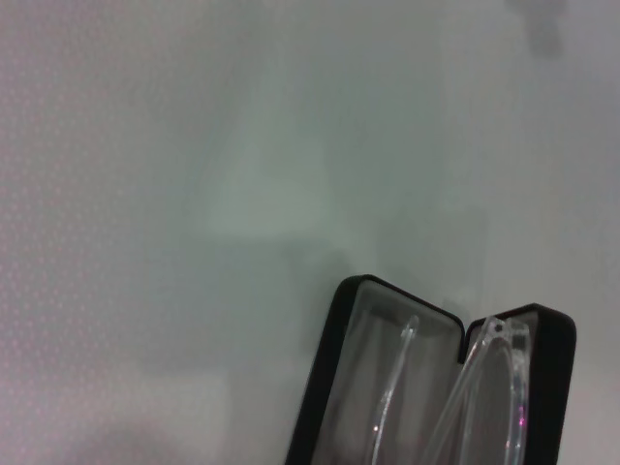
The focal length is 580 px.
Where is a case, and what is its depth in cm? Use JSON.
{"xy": [410, 389], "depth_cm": 23.7}
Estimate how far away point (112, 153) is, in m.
0.19
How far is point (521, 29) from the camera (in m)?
0.32
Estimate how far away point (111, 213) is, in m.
0.19
